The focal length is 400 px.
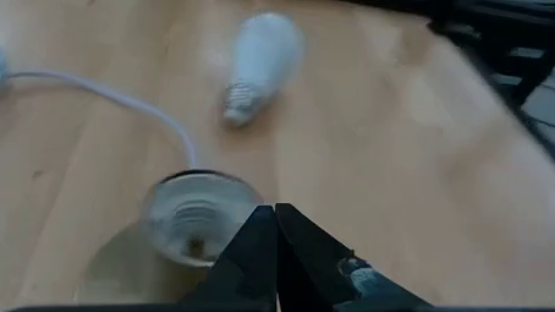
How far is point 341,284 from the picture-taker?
0.065 meters

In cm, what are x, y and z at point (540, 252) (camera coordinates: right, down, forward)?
(17.1, 6.3, 27.5)

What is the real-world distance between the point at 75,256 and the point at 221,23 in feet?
0.950

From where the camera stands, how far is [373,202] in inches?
10.63

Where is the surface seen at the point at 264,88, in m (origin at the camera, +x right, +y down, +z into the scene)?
(-0.010, -0.051, 0.299)

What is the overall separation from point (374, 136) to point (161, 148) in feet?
0.553

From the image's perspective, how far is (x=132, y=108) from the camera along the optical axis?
27.8 cm

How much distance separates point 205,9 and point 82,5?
126 millimetres

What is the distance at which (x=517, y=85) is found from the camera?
0.627 metres

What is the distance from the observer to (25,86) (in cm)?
26.7

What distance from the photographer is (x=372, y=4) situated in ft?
1.759

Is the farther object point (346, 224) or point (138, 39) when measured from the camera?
point (138, 39)

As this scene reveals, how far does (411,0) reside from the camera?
1.778ft

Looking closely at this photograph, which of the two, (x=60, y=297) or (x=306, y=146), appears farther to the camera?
(x=306, y=146)

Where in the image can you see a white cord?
(115, 97)

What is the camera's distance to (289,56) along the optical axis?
323mm

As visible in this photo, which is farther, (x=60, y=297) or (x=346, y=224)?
(x=346, y=224)

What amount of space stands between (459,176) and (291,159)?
5.18 inches
